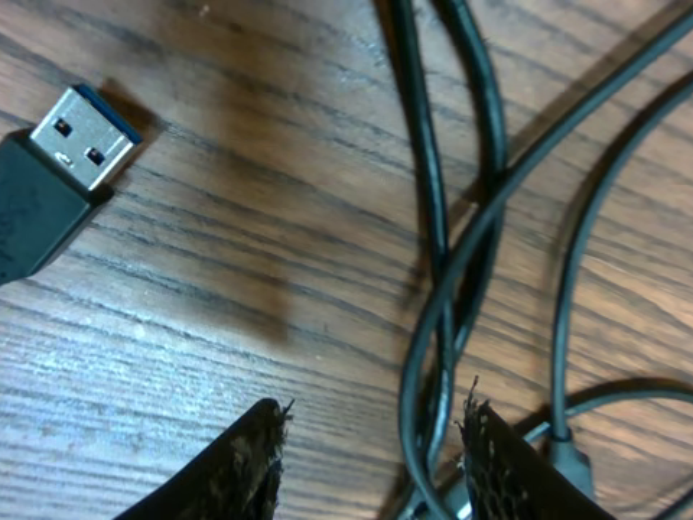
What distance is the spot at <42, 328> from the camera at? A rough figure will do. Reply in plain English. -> Maybe 10 centimeters.
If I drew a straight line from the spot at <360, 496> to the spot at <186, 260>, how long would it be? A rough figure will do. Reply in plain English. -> About 8 centimeters apart.
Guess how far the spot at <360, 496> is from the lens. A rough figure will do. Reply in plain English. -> That's 13 centimeters.
